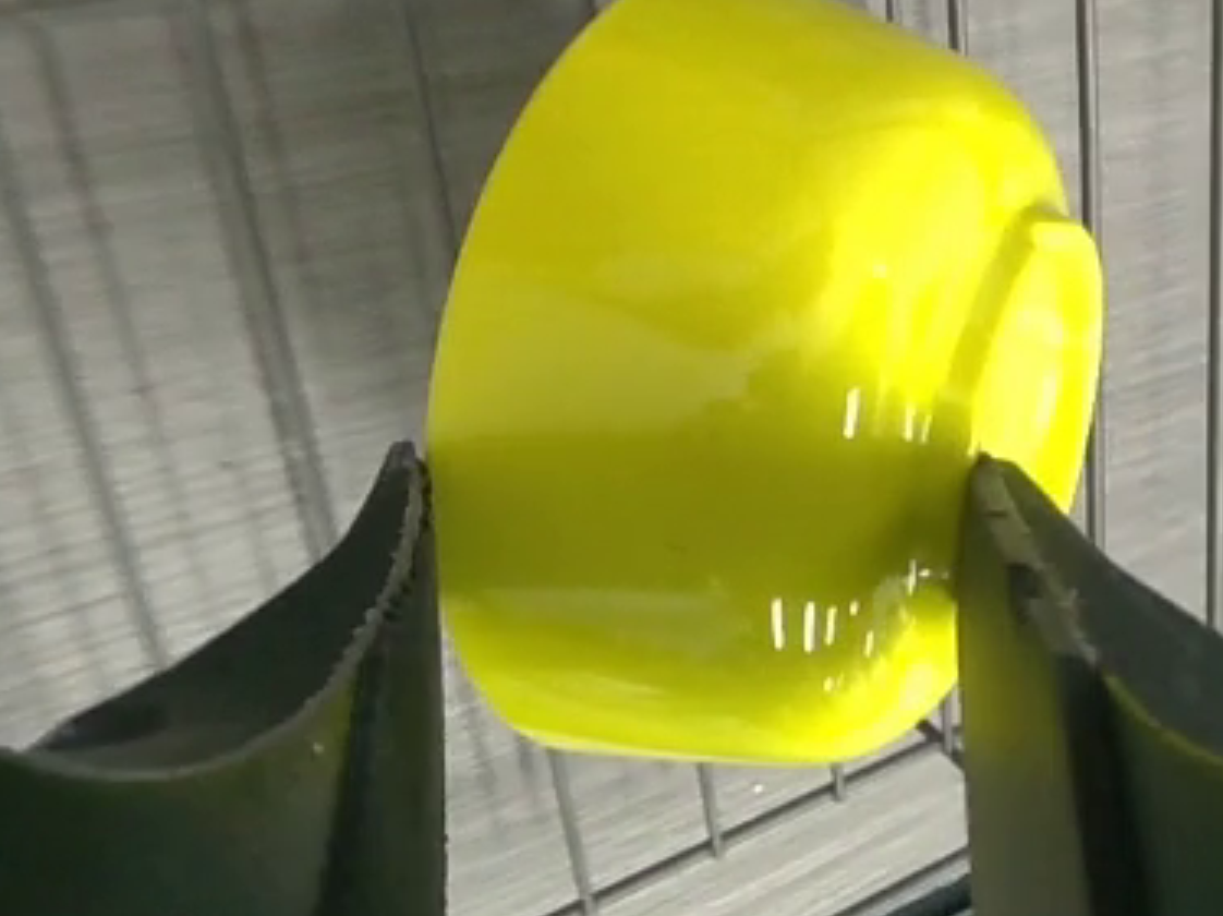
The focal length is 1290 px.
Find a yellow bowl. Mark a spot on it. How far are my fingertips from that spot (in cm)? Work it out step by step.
Where the fingertips would meet: pixel (742, 475), depth ≈ 14.9 cm
Yellow bowl: pixel (779, 276), depth ≈ 12.8 cm
Forward = object depth − fingertip depth = 12.8 − 14.9 = -2.1 cm
Right of the fingertips ≈ 0.4 cm
Down from the fingertips ≈ -2.2 cm
Total distance = √(forward² + right² + down²) = √((-2.1)² + 0.4² + (-2.2)²) = 3.1 cm
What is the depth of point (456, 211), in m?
0.234
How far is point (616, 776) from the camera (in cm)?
28.6
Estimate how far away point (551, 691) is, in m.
0.139
